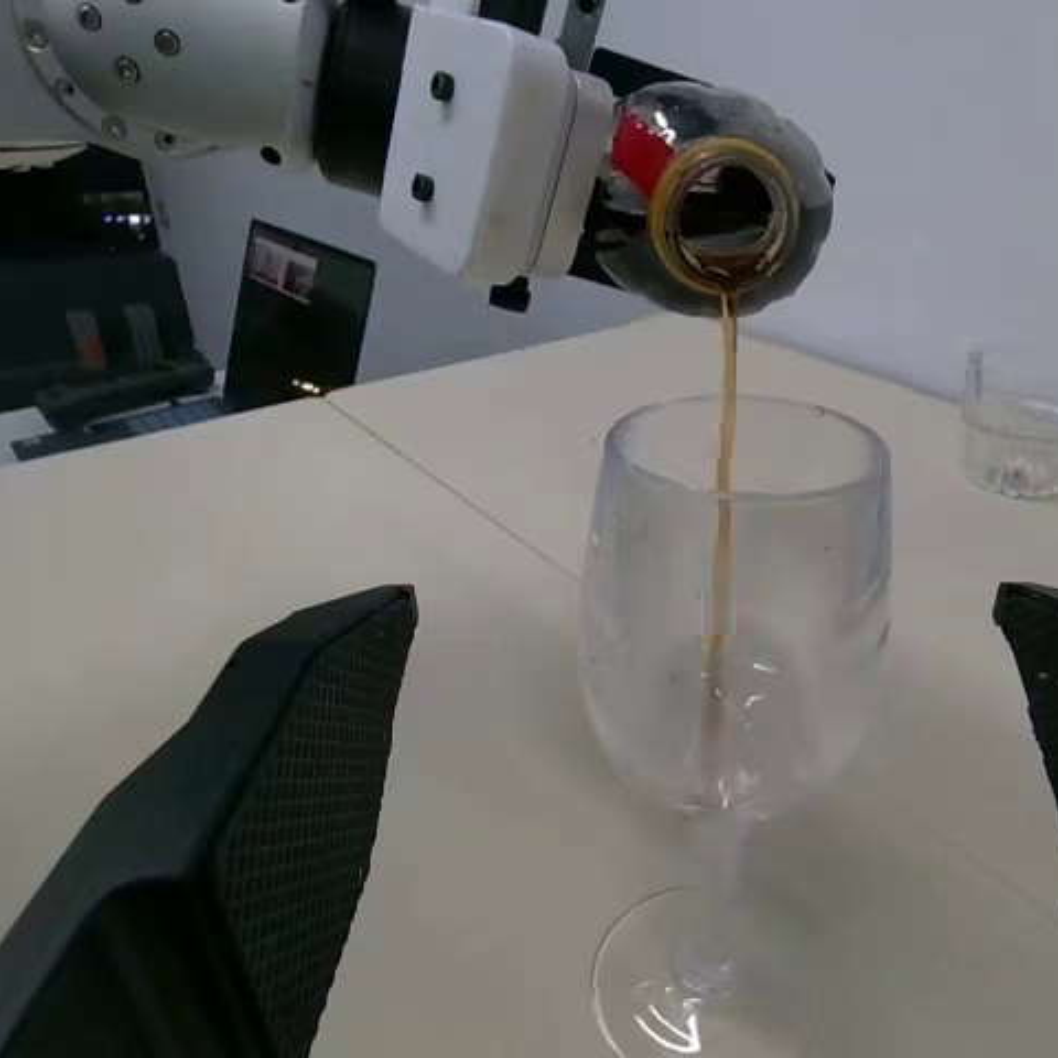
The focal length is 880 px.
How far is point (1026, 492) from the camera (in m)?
0.584
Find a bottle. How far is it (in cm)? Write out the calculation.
Position in the image: (662, 230)
Opposite edges: (608, 175), (825, 234)
Size in the image = √((825 - 608)² + (234 - 175)²) = 225 px
True size ≈ 4.7 cm
Depth = focal length · true size / size in the image = 880 · 4.7 / 225 = 18.4 cm
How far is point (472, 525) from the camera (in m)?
0.539
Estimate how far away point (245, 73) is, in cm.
21.3
